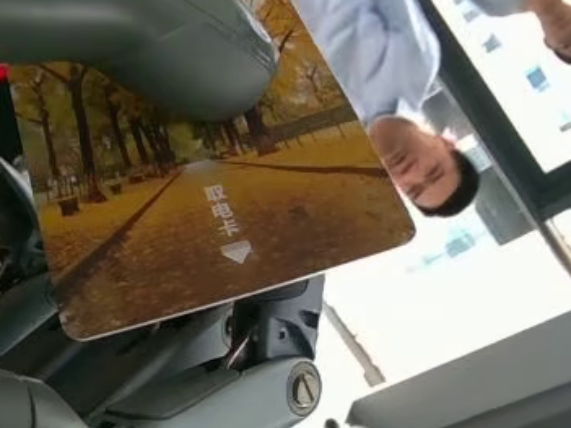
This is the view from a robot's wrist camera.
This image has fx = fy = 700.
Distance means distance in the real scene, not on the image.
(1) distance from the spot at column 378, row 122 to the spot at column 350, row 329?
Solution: About 2.10m.
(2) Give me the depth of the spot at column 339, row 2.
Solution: About 1.78m.
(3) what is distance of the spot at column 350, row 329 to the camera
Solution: About 3.74m.
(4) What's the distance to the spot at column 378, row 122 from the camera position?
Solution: About 1.82m.
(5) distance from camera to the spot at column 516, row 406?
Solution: About 3.26m.
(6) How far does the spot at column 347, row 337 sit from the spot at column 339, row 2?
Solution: About 2.32m.
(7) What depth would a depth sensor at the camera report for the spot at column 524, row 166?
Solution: About 3.31m.
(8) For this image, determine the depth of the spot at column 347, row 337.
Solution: About 3.76m.
